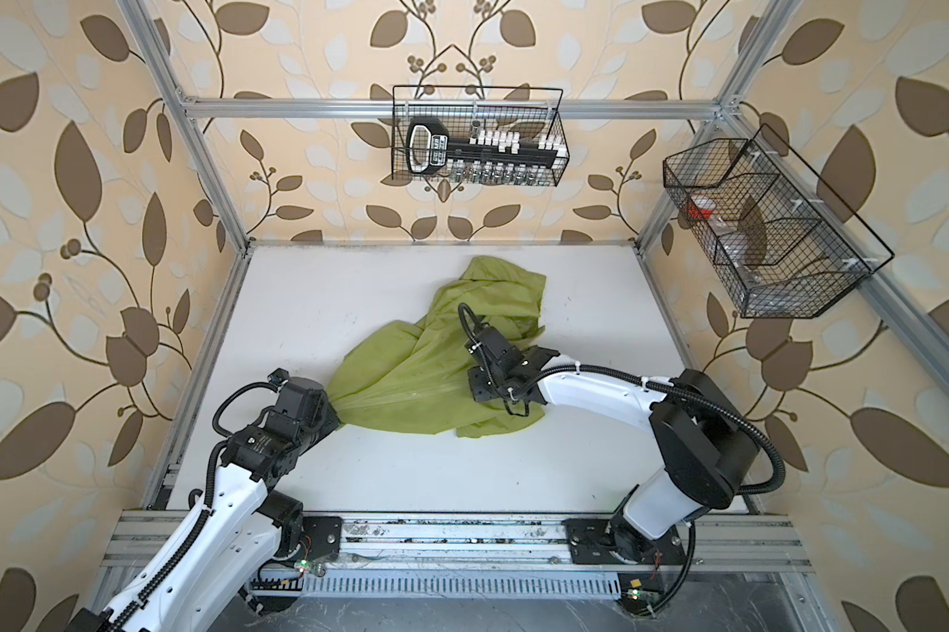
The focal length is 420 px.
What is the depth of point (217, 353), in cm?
102.3
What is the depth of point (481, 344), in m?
0.71
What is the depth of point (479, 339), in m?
0.71
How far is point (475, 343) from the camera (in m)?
0.71
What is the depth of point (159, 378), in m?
0.89
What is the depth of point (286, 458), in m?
0.57
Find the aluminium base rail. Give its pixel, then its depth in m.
(371, 543), 0.768 m
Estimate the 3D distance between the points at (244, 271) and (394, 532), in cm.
78.5
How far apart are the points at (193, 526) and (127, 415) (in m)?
0.43
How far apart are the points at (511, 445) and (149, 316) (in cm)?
78.6
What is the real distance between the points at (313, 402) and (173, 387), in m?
0.51
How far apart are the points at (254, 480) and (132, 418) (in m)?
0.44
